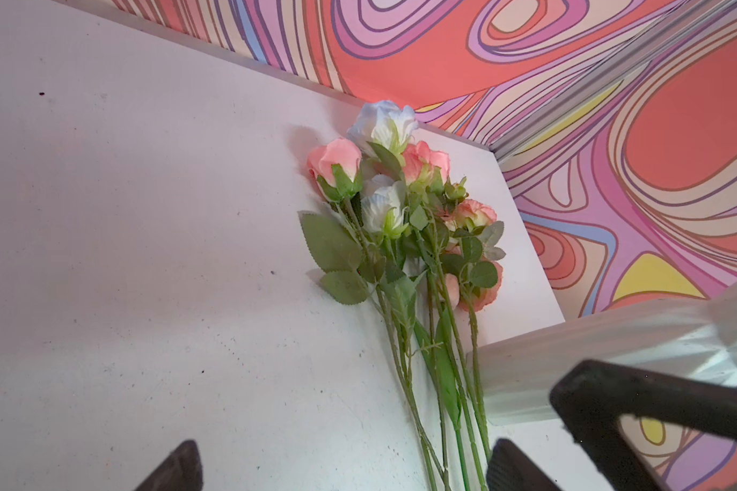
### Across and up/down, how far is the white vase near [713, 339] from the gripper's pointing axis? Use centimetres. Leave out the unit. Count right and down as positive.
(27, 8)

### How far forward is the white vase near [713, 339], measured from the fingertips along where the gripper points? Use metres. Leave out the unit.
0.14

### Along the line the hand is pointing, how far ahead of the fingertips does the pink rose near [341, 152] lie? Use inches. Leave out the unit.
12

